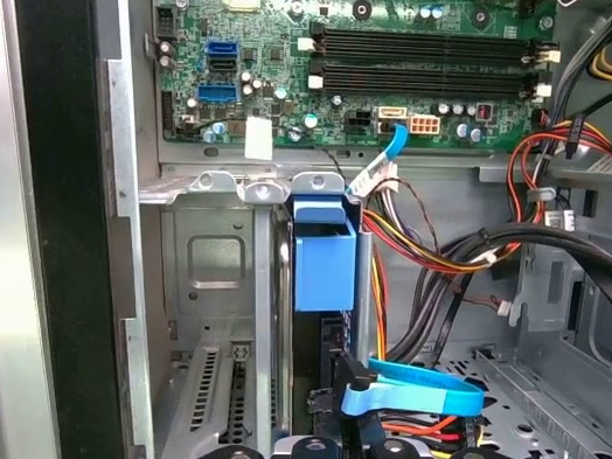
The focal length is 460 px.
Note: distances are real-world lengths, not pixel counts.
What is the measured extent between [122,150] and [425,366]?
267mm

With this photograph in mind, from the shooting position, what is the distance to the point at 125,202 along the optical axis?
142 mm

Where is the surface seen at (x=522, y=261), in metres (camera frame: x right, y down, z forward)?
(0.133, 0.019, 0.280)

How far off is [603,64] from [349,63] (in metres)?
0.15

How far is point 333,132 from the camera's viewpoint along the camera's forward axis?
299 millimetres

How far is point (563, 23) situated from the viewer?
1.033 ft

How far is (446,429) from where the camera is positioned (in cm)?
17.0

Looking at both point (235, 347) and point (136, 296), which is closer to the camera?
point (136, 296)

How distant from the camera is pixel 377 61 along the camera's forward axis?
0.956 ft

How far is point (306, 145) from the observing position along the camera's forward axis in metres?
0.30

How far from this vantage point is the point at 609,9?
310 millimetres

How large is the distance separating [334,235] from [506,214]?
0.715ft

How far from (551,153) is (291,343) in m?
0.23

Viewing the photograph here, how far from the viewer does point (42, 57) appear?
0.418 feet

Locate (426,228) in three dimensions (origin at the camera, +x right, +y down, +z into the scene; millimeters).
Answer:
(87, -1, 330)

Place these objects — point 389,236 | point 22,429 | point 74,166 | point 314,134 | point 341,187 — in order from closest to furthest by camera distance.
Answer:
point 74,166 → point 341,187 → point 389,236 → point 314,134 → point 22,429

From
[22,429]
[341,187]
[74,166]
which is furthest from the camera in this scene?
[22,429]

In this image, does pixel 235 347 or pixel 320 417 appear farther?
pixel 235 347

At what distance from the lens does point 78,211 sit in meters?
0.14

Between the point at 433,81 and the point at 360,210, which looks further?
the point at 433,81

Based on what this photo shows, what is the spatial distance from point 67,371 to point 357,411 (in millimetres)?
91

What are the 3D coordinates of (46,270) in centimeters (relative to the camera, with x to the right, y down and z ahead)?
(-7.7, 1.2, 13.6)

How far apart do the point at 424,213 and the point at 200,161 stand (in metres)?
0.16
